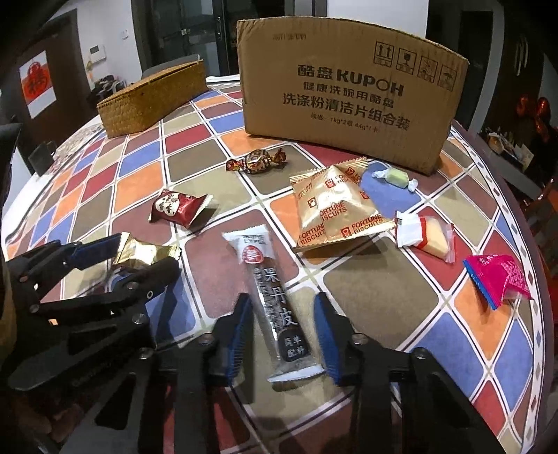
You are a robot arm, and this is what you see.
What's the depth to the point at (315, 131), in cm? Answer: 21.1 cm
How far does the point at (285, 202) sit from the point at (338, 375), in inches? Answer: 5.3 in
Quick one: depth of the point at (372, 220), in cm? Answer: 12.3 cm
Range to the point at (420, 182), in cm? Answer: 19.3 cm
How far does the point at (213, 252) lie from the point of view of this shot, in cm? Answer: 14.6 cm
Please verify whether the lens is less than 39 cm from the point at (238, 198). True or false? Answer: True
